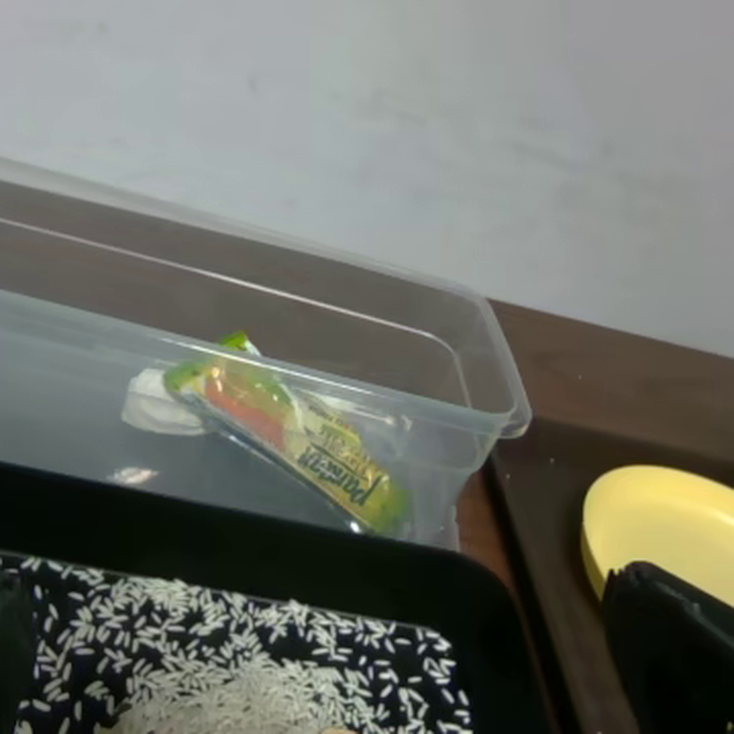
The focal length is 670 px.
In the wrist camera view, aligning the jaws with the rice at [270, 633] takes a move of 2 cm left and 14 cm down.
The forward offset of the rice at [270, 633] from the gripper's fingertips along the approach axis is 12 cm.
